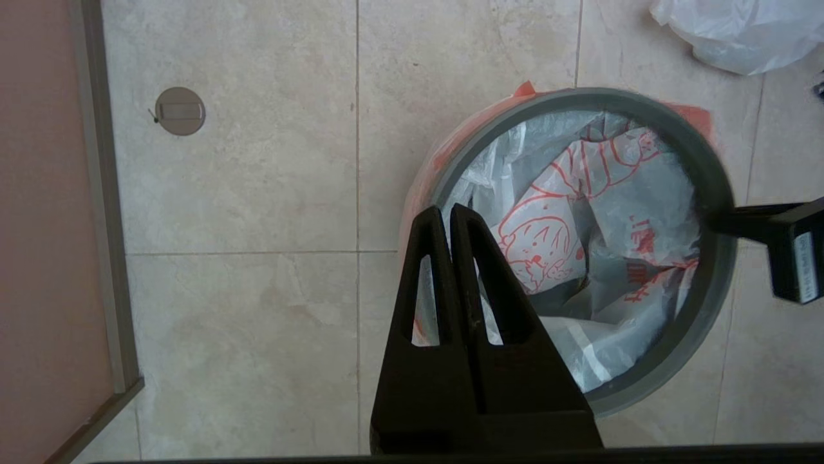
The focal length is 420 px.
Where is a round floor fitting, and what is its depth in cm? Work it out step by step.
Location: (181, 111)
Endpoints: (166, 130), (194, 92)
Span in pixels = sqrt((194 - 166)^2 + (130 - 92)^2) = 47 px
True span: about 6.0 cm
Depth = focal length * true span / span in pixels = 420 * 6.0 / 47 = 53.6 cm
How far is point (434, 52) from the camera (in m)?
0.572
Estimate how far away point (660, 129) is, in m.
0.318
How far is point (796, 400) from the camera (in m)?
0.736
